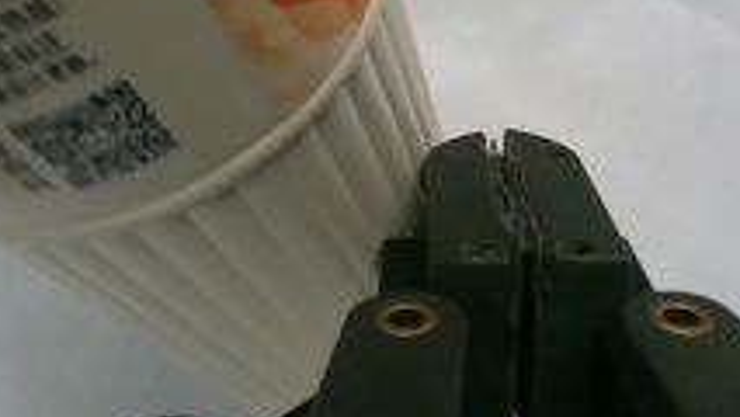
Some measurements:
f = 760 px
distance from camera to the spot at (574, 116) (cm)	19
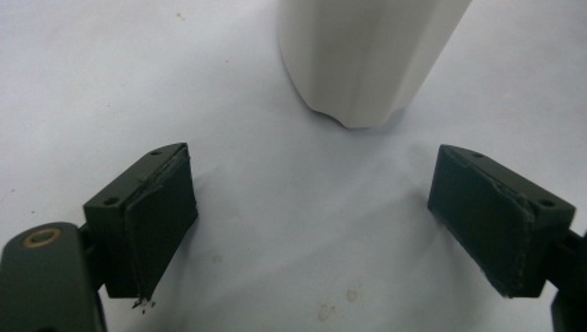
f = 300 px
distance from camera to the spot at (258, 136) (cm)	11
